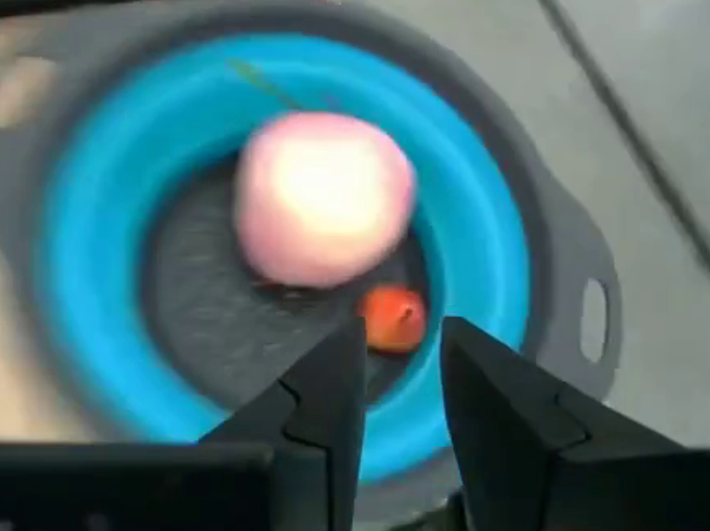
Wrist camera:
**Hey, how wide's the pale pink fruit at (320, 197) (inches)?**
2.9 inches.

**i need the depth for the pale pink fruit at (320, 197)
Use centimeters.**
20.3 centimeters.

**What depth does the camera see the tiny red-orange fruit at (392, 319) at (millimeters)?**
228 millimeters.

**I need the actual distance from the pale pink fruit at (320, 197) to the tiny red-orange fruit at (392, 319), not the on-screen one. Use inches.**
2.5 inches.

